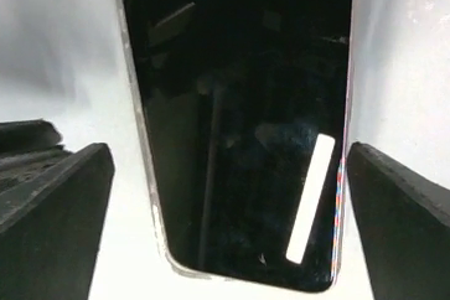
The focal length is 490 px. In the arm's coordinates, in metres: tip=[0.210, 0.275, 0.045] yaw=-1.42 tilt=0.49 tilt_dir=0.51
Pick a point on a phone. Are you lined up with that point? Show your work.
Phone: pixel (239, 98)
Spot straight below the gripper: (238, 114)
Gap right in the image: about 0.001 m
Gap up in the image: about 0.006 m
Image right, in the arm's axes = (cos(yaw), sin(yaw)) = (cos(-1.42), sin(-1.42)) = (0.150, -0.989)
Image up, in the arm's axes = (-sin(yaw), cos(yaw)) = (0.989, 0.150)
Move = gap right * image right + gap up * image up = 0.001 * (0.150, -0.989) + 0.006 * (0.989, 0.150) = (0.006, 0.000) m
Target = tip + move = (0.210, 0.275) + (0.006, 0.000) = (0.216, 0.275) m
Length of the move = sqrt(0.006^2 + 0.000^2) = 0.006 m
Lined up (within 0.02 m)? 0.006 < 0.02, so yes
